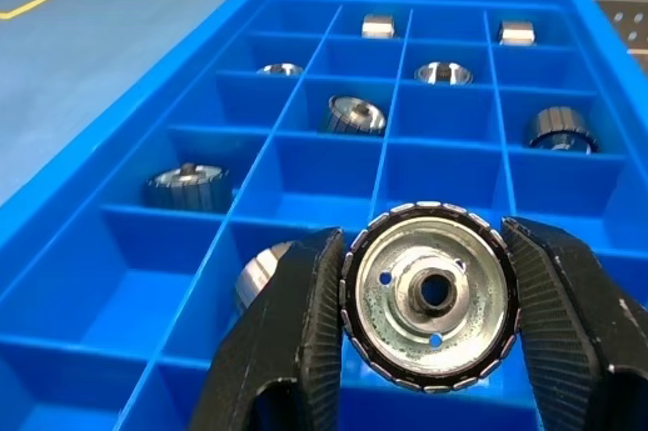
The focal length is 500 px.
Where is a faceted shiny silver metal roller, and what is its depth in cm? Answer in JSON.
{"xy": [453, 74], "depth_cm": 29.0}
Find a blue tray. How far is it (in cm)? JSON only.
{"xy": [105, 305], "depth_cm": 18.3}
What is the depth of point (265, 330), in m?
0.066
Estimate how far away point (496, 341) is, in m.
0.089
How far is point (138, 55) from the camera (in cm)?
39.3
